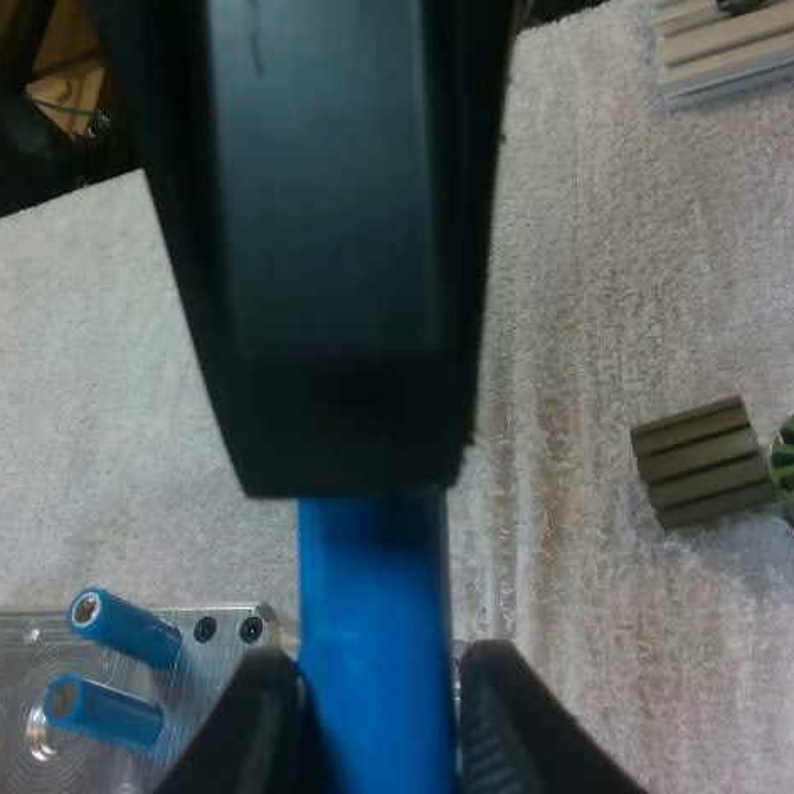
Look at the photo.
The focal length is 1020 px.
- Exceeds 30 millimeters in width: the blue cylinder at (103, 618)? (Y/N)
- N
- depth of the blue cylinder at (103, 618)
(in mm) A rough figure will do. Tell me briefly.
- 373 millimeters, roughly.
